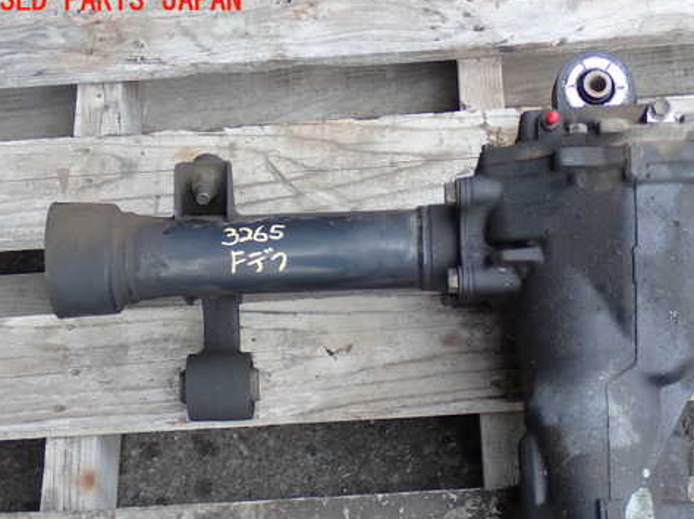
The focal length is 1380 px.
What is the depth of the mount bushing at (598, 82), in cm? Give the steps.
Endpoints: (552, 88), (634, 89)
True size ~ 6.6 cm
Apparent size = sqrt((634 - 552)**2 + (89 - 88)**2) = 82 px
Distance from the camera = focal length * true size / apparent size = 1380 * 6.6 / 82 = 111.1 cm
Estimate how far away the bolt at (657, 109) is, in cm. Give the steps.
Endpoints: (644, 112), (674, 112)
True size ~ 2.4 cm
Apparent size = 674 - 644 = 30 px
Distance from the camera = focal length * true size / apparent size = 1380 * 2.4 / 30 = 110.4 cm
